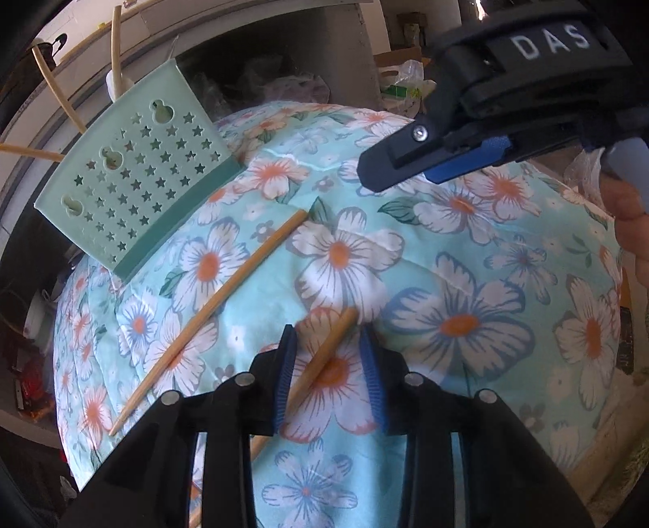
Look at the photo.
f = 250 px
**Question:** Camera-to-wooden chopstick at pixel (325, 358) range, in inches? Round it.
**Answer:** 4 inches

**Question:** distance between the wooden chopstick at pixel (325, 358) and the floral cloth at pixel (467, 252), in inches? Round it.
**Answer:** 4 inches

**Question:** Tell me the distance between the camera and the mint-green star-punched holder at pixel (134, 179). (Unit: inches) Round it.
**Answer:** 6 inches

